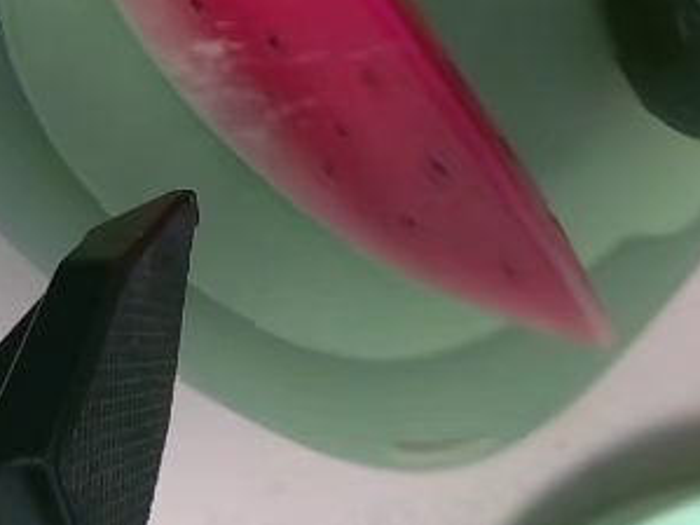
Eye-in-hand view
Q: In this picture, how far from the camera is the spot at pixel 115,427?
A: The spot at pixel 115,427 sits 98 mm from the camera.
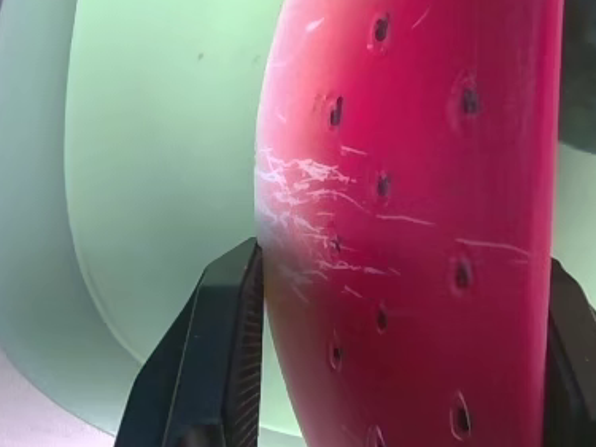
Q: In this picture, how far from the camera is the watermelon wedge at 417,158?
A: The watermelon wedge at 417,158 sits 95 mm from the camera.
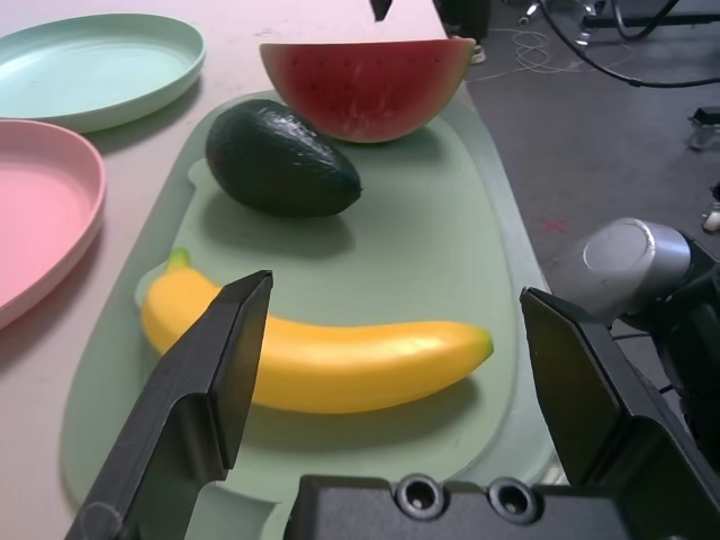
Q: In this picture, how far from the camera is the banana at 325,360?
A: The banana at 325,360 sits 157 mm from the camera.
